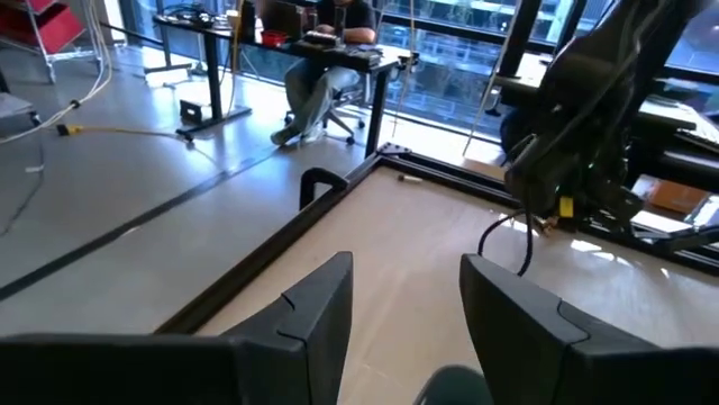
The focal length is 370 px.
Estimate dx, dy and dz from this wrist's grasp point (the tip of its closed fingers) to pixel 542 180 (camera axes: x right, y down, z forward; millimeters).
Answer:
(181, -47, 277)

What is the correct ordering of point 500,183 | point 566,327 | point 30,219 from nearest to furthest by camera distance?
1. point 566,327
2. point 500,183
3. point 30,219

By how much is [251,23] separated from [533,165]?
221.6 centimetres

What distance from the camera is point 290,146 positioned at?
2.713 metres

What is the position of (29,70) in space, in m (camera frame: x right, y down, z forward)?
(-3.044, -1.244, 3.299)

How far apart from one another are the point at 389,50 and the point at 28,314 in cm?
216.3

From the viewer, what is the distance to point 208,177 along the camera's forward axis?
2.242 m

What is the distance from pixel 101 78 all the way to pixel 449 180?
4006 mm

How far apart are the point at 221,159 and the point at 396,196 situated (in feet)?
6.901

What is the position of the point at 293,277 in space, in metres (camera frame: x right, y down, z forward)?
(-0.084, 0.086, 0.445)

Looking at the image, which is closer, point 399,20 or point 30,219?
point 30,219

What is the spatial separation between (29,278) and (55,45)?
2.687 metres

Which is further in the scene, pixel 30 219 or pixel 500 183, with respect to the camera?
pixel 30 219

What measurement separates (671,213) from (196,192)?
2997 millimetres

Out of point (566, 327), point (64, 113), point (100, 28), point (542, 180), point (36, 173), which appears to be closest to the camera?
point (566, 327)

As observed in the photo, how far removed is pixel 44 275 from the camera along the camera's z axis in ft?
4.772

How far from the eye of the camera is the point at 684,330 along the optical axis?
0.453 metres

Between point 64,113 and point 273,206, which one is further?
point 64,113

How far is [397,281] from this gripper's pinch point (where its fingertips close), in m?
0.362

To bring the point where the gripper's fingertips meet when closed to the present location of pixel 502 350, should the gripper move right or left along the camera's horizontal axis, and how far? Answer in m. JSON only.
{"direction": "right", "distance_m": 0.019}

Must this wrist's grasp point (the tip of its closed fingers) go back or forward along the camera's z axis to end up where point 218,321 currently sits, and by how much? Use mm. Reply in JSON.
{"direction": "forward", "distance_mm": 270}

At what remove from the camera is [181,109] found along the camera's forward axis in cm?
290.1

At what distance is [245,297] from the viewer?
0.410 m

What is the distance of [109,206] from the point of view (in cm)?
188.4

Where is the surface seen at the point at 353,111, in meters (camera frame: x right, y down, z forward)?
(-0.079, -0.782, 3.017)

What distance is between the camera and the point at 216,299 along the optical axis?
390 millimetres

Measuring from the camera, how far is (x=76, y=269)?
4.909 ft
